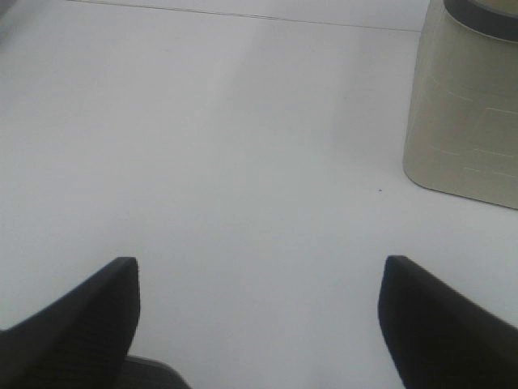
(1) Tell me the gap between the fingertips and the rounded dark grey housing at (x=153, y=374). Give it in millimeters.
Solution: 257
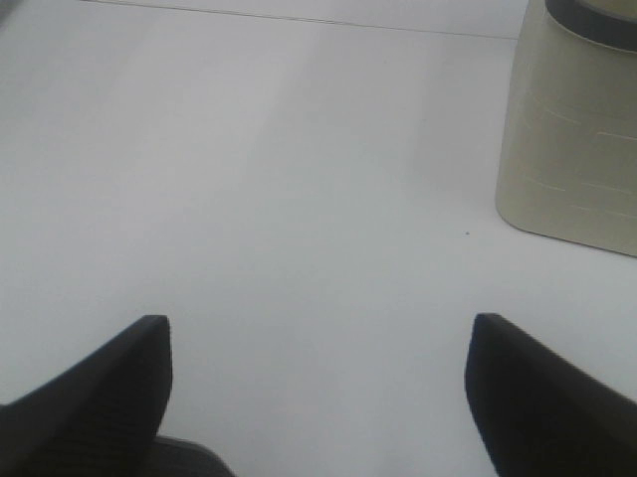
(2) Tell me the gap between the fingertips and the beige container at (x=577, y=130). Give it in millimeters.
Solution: 326
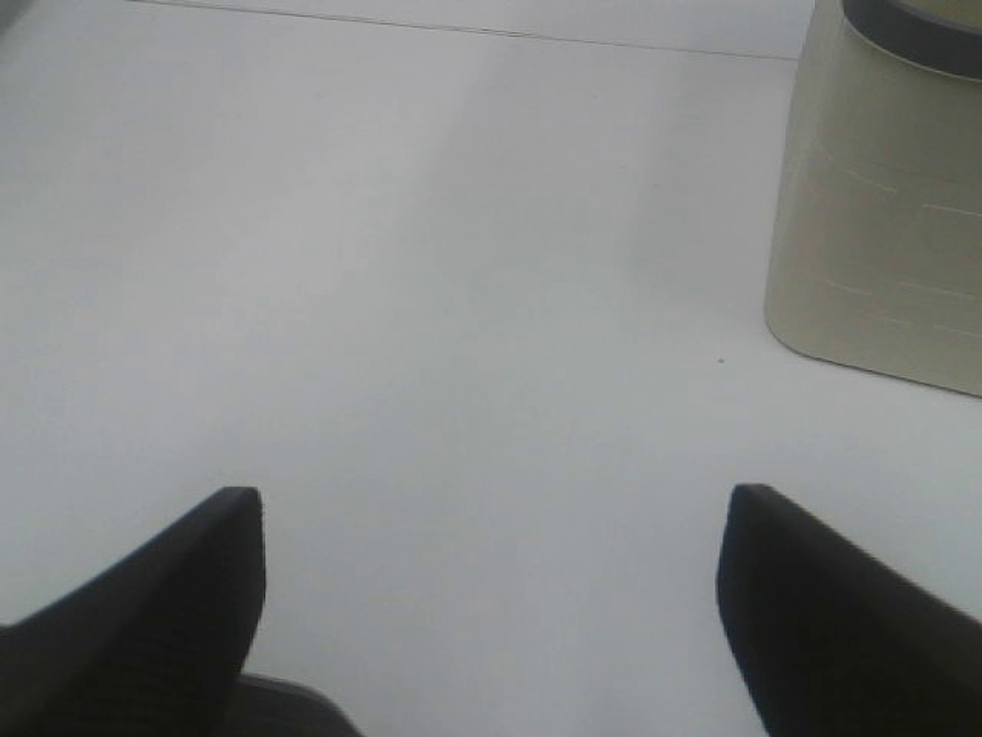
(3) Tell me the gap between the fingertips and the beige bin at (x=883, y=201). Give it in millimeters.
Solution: 326
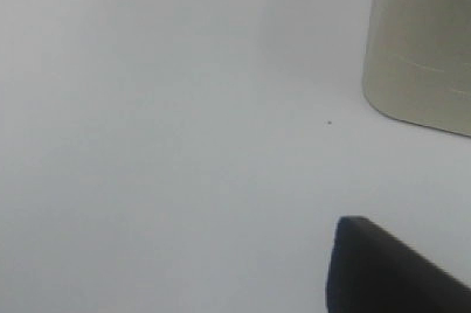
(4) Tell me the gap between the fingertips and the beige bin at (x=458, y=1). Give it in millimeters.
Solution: 326
